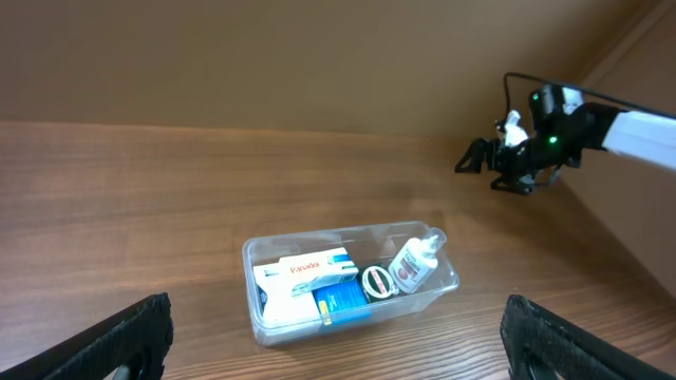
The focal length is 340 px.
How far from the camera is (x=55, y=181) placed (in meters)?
0.575

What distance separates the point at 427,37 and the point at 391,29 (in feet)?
0.296

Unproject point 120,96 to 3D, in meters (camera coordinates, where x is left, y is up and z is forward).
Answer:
(0.418, 0.181, 0.654)

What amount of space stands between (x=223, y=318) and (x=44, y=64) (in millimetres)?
527

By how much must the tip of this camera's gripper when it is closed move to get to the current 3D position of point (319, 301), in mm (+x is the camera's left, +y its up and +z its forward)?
(26, -128, 405)

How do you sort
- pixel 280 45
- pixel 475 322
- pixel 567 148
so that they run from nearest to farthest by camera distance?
pixel 567 148 → pixel 475 322 → pixel 280 45

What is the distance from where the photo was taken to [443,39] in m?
0.743

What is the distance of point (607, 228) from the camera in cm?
88.4

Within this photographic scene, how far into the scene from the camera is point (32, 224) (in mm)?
514

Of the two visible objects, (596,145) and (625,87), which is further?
(625,87)

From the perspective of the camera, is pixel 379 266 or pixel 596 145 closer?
pixel 596 145

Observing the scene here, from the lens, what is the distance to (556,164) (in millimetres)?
542

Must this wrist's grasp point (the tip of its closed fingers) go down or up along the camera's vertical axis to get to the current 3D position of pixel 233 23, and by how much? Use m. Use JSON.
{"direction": "up", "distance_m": 0.330}

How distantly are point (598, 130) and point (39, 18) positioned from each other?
83.8 cm

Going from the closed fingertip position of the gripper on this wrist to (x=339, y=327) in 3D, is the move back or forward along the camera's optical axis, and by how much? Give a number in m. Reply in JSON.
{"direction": "forward", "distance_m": 0.423}

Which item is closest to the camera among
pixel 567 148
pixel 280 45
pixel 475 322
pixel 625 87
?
pixel 567 148

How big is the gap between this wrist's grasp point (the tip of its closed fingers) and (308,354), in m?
0.441

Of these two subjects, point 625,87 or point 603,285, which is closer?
point 603,285

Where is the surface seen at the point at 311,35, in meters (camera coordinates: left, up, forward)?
(0.052, 0.299, 0.659)

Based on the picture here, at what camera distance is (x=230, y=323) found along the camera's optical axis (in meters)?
0.487

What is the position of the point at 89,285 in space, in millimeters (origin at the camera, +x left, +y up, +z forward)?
(348, -133, 475)

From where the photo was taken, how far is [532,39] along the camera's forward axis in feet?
2.636

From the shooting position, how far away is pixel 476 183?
0.874m

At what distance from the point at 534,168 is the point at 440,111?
38.7 cm

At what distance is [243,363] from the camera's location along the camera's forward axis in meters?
0.456

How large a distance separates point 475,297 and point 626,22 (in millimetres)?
782

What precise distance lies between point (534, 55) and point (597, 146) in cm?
49.0
